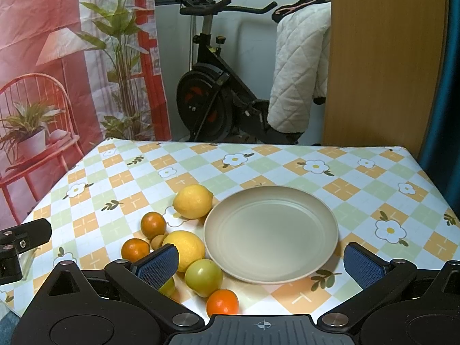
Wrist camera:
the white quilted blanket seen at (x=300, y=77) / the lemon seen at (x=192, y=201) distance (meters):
0.632
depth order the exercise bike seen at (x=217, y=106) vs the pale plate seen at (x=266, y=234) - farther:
exercise bike
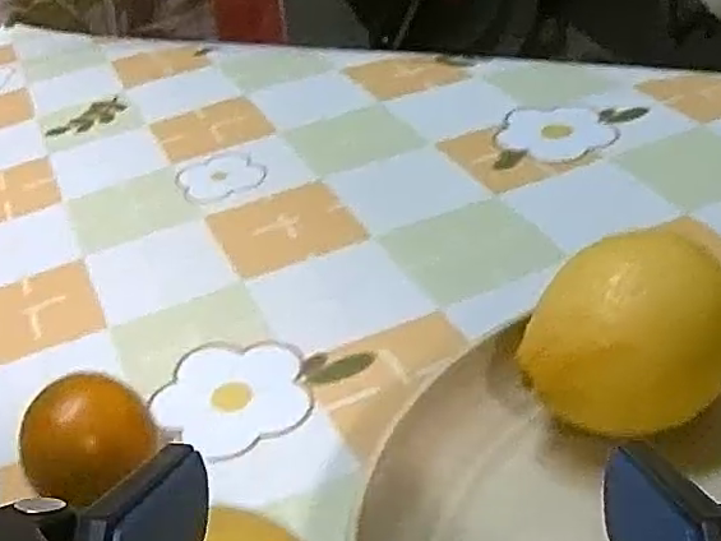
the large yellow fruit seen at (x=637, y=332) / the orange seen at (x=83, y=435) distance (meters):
0.151
